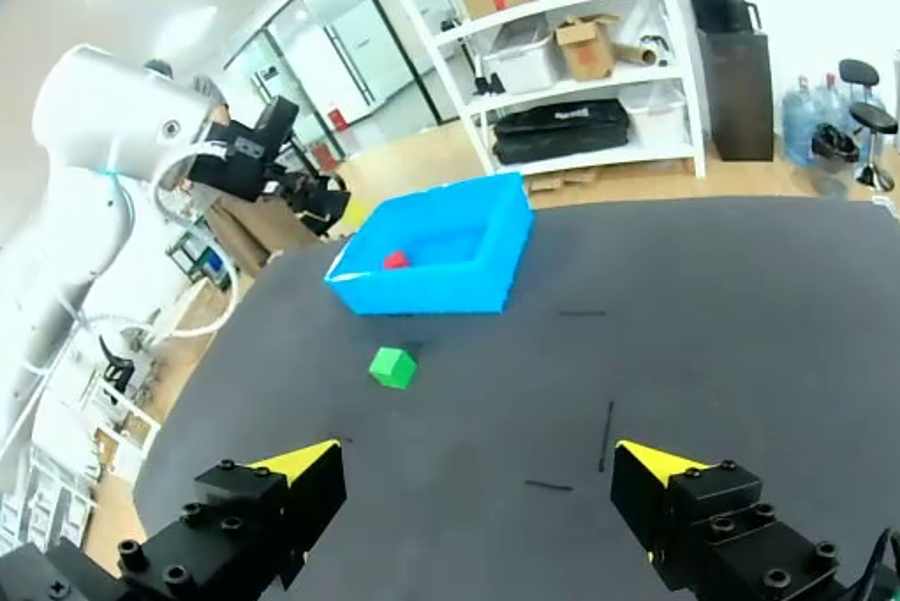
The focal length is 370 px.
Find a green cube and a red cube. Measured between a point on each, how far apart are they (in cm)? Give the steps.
Green cube: pixel (391, 367), depth ≈ 35.5 cm
Red cube: pixel (397, 258), depth ≈ 47.1 cm
Gap in the image plane ≈ 12.9 cm
Depth gap = 47.1 − 35.5 = 11.6 cm
Total distance = √(gap in the image plane² + depth gap²) = √(12.9² + 11.6²) = 17.3 cm
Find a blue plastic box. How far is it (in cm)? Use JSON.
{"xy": [460, 270], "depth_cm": 34.2}
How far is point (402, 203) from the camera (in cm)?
50.2
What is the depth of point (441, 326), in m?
0.410
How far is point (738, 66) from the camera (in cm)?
110.1
